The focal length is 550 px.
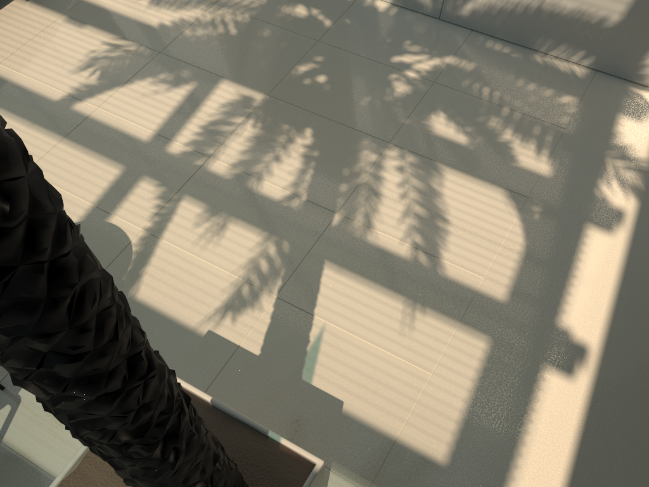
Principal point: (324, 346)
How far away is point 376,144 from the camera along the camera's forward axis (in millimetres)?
4306

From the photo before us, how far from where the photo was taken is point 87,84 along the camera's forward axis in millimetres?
4680

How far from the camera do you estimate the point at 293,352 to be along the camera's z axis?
136 inches

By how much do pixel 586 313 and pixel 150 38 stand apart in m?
4.36

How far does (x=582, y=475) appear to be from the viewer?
308 centimetres

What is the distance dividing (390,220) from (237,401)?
170cm

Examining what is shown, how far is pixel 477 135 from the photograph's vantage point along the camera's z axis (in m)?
4.34

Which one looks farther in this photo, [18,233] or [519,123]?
[519,123]

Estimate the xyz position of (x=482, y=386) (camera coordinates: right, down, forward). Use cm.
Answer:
(96, 24, 334)

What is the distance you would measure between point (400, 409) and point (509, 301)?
1070mm

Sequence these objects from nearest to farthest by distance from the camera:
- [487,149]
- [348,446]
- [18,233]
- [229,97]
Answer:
[18,233] → [348,446] → [487,149] → [229,97]

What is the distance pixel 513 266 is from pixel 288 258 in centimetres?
153

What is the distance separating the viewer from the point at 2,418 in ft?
10.8

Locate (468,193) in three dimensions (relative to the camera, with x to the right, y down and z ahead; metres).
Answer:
(1.06, -1.13, 4.06)

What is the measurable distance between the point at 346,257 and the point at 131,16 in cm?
339

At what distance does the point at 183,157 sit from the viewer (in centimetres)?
427

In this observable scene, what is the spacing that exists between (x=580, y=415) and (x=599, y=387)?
0.23 metres

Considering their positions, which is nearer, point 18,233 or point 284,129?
point 18,233

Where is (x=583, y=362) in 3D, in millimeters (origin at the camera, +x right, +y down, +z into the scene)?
(1596, 99, 3407)

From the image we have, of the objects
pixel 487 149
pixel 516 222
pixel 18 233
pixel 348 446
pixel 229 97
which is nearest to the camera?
pixel 18 233

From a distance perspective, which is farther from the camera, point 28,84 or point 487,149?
point 28,84

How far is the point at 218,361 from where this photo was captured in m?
3.44

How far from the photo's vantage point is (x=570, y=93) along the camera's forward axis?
4549 millimetres
